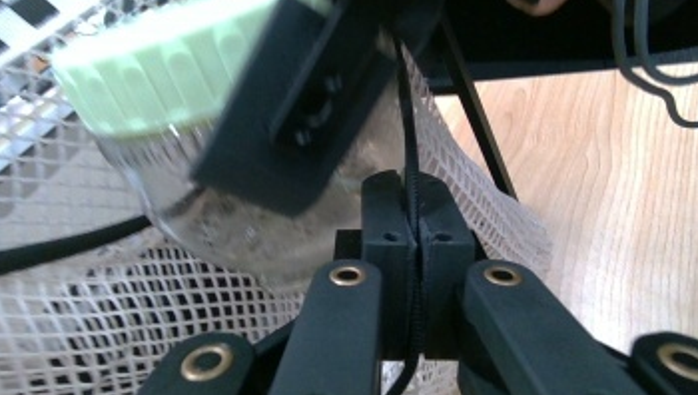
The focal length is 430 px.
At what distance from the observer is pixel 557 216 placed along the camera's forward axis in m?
0.352

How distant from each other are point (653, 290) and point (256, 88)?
31.0 cm

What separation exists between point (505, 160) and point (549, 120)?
64 millimetres

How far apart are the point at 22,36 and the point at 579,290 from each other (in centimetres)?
33.3

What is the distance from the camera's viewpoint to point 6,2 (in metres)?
0.110

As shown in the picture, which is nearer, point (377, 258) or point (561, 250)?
point (377, 258)

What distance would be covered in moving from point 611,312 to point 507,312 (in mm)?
275

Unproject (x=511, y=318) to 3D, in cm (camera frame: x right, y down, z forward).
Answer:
(2.4, 1.7, 6.3)

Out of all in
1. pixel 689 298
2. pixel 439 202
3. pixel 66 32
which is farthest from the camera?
pixel 689 298

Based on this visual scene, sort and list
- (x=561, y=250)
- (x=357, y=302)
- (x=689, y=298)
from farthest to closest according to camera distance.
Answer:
(x=561, y=250)
(x=689, y=298)
(x=357, y=302)

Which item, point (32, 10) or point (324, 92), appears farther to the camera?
point (32, 10)

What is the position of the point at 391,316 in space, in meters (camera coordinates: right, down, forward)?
(0.008, 0.022, 0.081)

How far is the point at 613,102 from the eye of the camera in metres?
0.404

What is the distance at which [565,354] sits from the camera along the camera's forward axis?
0.182 feet

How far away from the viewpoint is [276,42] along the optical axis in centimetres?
7.5

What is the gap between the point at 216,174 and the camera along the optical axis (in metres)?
0.078

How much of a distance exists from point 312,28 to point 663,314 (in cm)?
30.1

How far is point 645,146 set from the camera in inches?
14.02

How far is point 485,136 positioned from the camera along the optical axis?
1.070ft

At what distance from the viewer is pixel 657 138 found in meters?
0.356

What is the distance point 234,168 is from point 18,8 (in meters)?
0.087

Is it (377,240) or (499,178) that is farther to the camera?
(499,178)

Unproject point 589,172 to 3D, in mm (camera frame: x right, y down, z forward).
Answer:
(206, -21, 366)
